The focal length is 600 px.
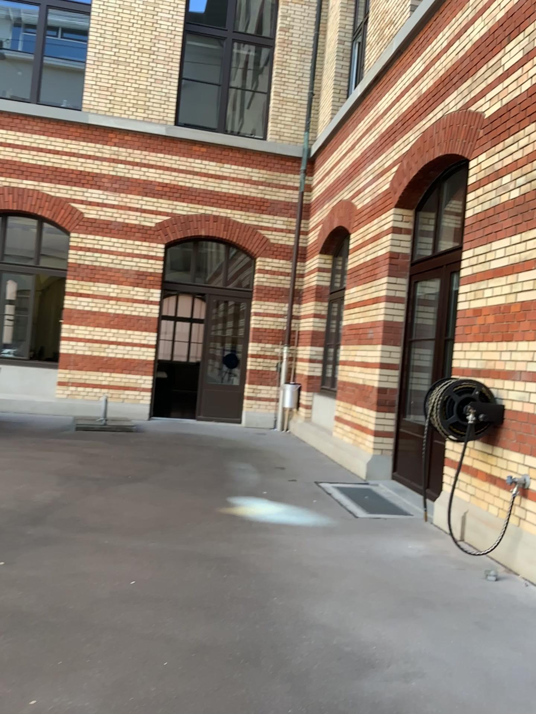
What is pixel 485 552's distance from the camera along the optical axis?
423 centimetres

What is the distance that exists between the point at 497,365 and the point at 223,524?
7.90 ft

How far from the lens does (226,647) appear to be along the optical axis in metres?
2.73

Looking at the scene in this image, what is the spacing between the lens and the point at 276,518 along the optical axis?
487 centimetres

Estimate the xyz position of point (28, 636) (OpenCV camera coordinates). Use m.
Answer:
(-1.10, 1.28, 2.72)

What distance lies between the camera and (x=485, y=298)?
4.65 meters

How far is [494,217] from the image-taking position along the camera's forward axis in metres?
4.63

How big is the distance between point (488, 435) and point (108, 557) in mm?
2854

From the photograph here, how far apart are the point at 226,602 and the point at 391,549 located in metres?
1.52

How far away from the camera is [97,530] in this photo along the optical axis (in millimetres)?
4246

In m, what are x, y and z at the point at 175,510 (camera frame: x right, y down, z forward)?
(-0.76, 1.27, 4.86)

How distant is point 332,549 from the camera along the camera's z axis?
13.7ft

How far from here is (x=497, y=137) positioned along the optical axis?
4.73 m

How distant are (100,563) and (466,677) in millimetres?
2156

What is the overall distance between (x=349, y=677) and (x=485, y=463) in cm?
244

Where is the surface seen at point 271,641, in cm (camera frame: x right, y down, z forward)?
(1, 135, 281)

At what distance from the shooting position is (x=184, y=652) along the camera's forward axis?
8.69ft
